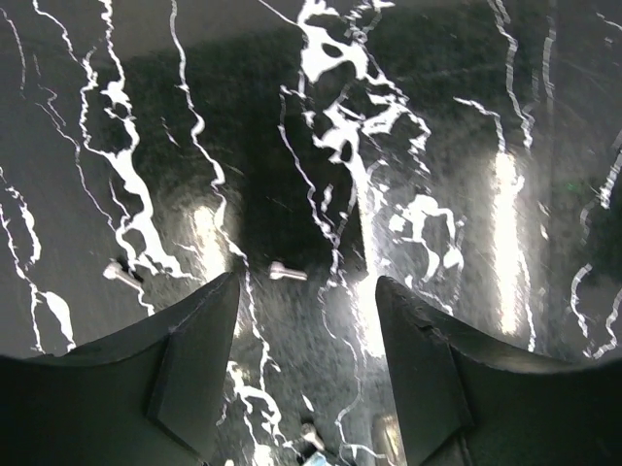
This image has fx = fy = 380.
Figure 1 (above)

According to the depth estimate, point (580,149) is 0.176 m from the camera.
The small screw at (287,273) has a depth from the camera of 0.184 m.
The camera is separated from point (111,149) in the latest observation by 0.166 m.
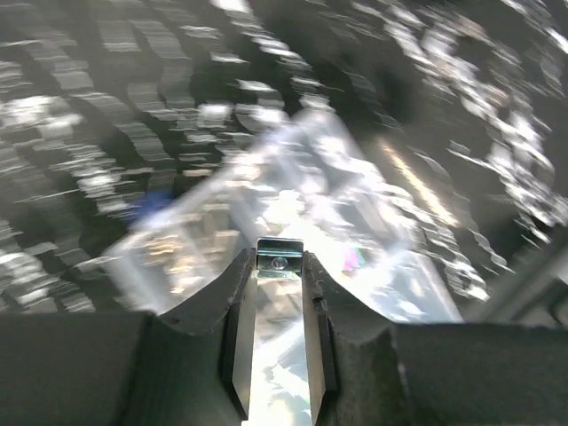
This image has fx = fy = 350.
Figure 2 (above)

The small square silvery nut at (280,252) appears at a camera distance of 0.146 m.
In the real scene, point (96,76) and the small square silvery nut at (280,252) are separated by 0.249 m, point to point.
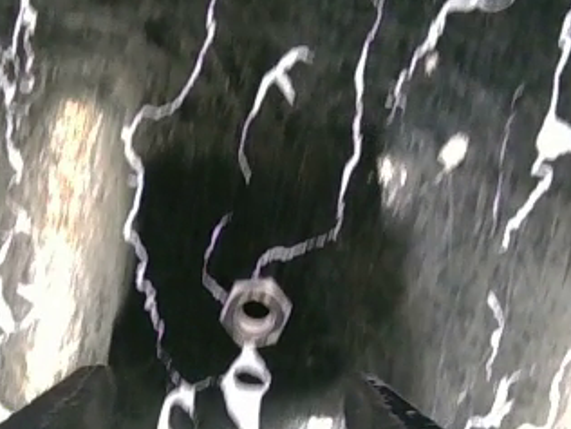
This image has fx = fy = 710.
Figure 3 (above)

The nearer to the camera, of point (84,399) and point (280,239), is point (84,399).
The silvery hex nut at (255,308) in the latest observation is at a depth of 0.154 m.
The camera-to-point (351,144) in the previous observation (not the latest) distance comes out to 0.311 m.
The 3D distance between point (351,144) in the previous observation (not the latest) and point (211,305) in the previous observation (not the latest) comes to 0.254 m.
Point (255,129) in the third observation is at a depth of 0.148 m.
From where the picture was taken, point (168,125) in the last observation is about 0.147 m away.
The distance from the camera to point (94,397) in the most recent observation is 0.132 m.
